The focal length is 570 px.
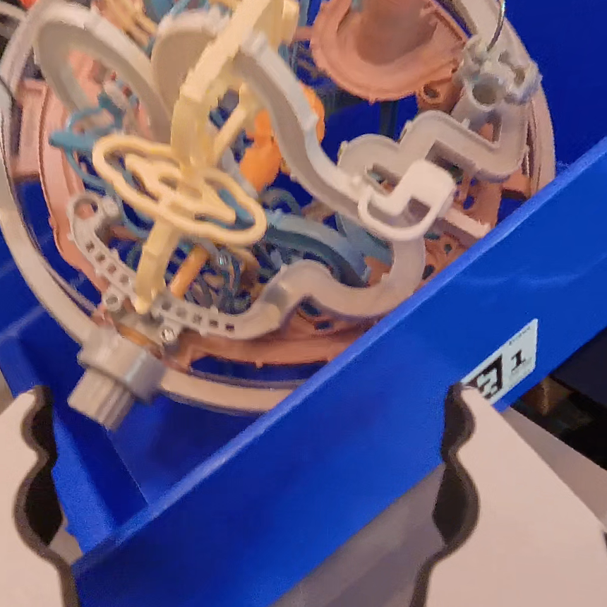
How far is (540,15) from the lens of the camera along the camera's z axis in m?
0.292

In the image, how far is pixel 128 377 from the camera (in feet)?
0.564

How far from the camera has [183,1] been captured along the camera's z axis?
18.6cm

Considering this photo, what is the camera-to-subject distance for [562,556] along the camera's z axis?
0.080m

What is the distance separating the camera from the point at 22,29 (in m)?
0.224

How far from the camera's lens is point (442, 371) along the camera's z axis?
17.4 cm

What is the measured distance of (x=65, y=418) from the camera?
9.70 inches

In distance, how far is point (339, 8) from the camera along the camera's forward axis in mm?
210

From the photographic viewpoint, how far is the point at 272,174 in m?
0.190
